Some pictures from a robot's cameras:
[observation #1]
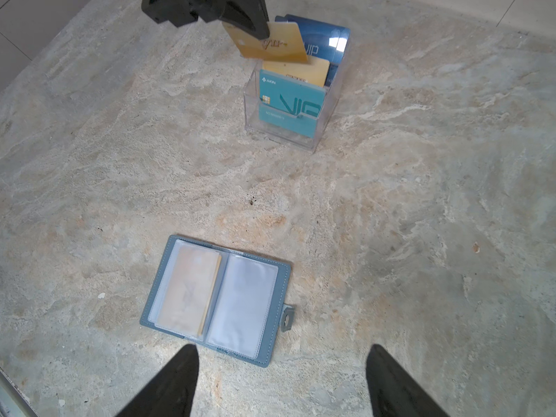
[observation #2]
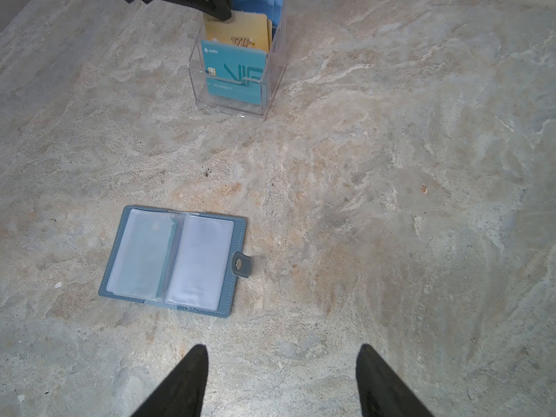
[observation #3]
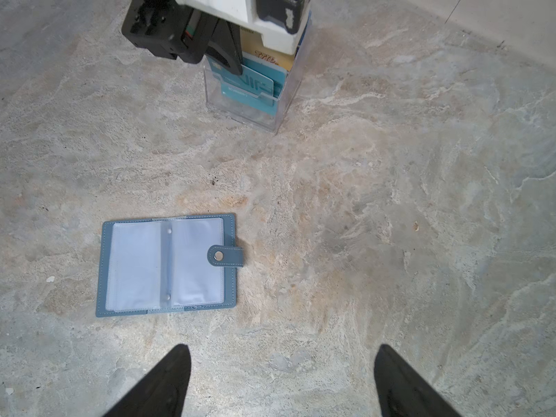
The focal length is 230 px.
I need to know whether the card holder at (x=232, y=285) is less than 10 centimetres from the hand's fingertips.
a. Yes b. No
b. No
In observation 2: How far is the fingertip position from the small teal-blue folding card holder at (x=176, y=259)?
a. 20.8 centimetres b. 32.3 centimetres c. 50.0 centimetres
a. 20.8 centimetres
